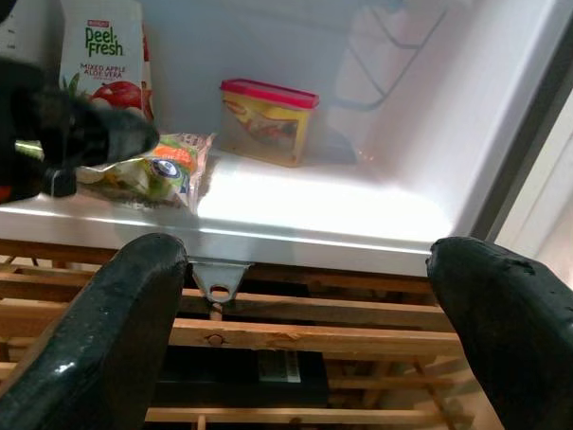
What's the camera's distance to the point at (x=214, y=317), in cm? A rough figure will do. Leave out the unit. 25
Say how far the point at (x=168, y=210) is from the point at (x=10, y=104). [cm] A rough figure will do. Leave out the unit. 13
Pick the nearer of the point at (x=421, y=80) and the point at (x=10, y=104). point at (x=10, y=104)
